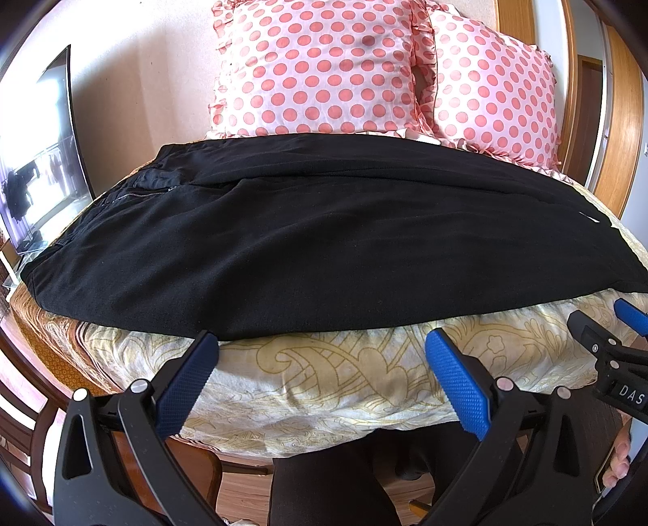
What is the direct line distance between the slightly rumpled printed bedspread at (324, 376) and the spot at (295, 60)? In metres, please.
~0.539m
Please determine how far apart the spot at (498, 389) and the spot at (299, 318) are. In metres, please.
~0.098m
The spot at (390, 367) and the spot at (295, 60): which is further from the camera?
the spot at (295, 60)
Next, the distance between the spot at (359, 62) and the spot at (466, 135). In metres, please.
~0.275m
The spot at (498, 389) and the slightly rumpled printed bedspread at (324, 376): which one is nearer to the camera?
the spot at (498, 389)
